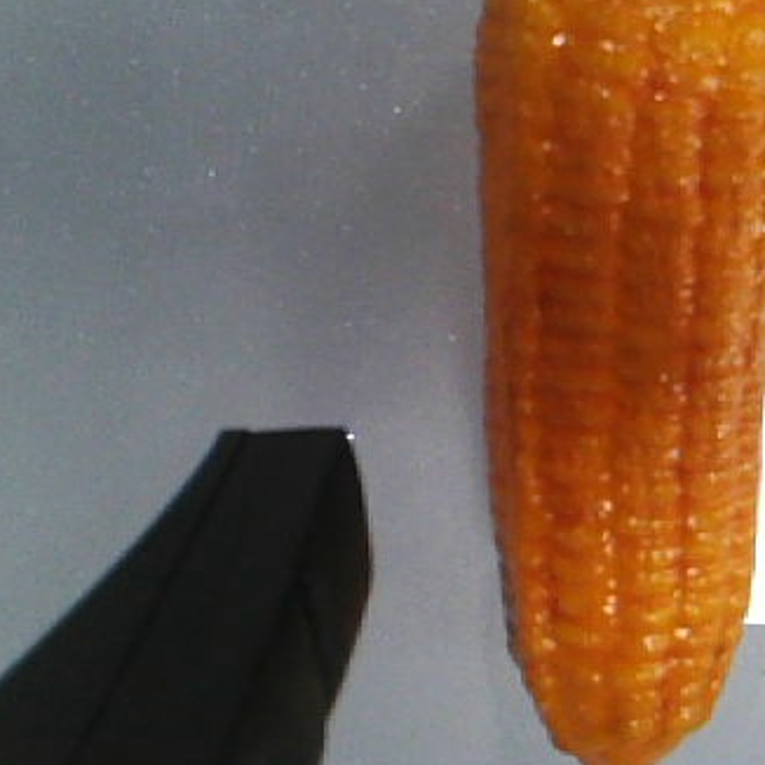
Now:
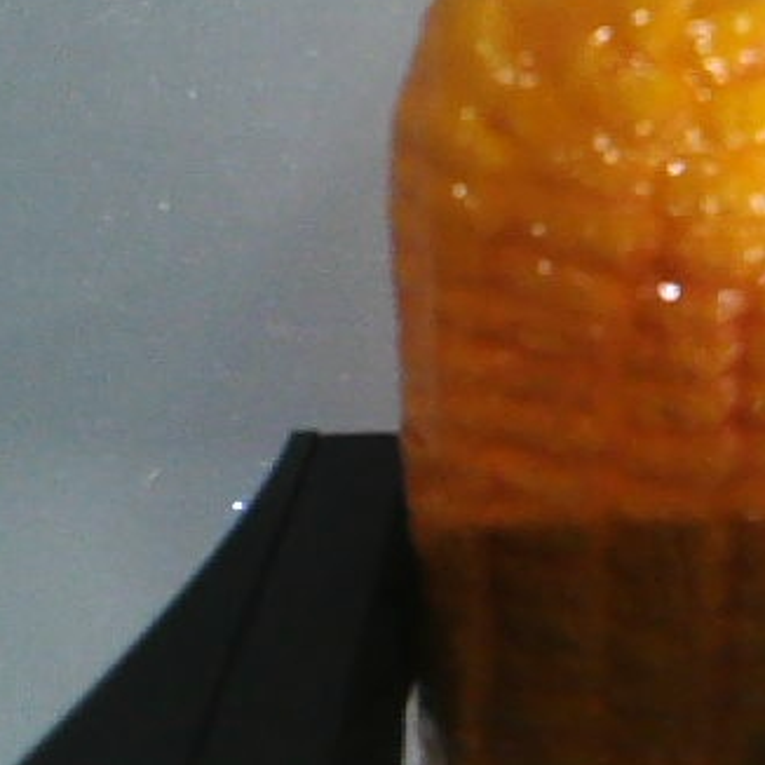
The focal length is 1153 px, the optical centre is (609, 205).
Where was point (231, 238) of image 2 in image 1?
[373, 128]
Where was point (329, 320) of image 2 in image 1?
[441, 185]
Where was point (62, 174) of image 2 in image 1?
[261, 86]
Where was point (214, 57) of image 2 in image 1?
[360, 3]
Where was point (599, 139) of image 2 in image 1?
[616, 5]
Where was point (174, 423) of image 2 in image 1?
[337, 260]
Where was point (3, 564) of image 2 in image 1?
[221, 361]
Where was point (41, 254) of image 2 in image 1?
[247, 142]
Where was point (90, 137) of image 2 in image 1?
[279, 60]
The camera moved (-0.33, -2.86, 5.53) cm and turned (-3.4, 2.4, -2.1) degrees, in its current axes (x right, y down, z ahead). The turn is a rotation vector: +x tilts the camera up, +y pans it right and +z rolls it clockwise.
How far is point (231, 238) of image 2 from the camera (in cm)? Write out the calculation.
Match in image 1: (373, 128)
Lens distortion: small
With the camera's turn undone = (373, 128) rotated by (3.4, -2.4, 2.1) degrees = (325, 48)
Disparity in y = 48 − 238 = -190 px
Pixels from centre = 48 − 205 = -157 px
Depth = (focal length × move down − pixels from centre × move ahead) ÷ disparity = (1153 × (-2.86) − (-157) × 5.53) ÷ (-190) = (-3297.58 − (-868.21)) ÷ (-190) = -2429.37 ÷ (-190) = 12.8 cm
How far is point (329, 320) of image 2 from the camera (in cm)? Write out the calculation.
Match in image 1: (441, 185)
Lens distortion: small
With the camera's turn undone = (441, 185) rotated by (3.4, -2.4, 2.1) degrees = (393, 109)
Disparity in y = 109 − 320 = -211 px
Pixels from centre = 109 − 205 = -96 px
Depth = (focal length × move down − pixels from centre × move ahead) ÷ disparity = (1153 × (-2.86) − (-96) × 5.53) ÷ (-211) = (-3297.58 − (-530.88)) ÷ (-211) = -2766.7 ÷ (-211) = 13.1 cm
